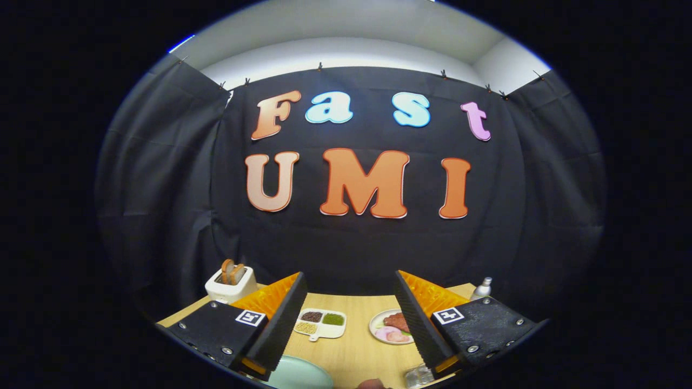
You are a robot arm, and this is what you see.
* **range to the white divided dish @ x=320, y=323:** 18 inches.
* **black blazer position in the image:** Not in the image.
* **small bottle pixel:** x=481, y=289
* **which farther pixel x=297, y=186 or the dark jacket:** Dark jacket not found.
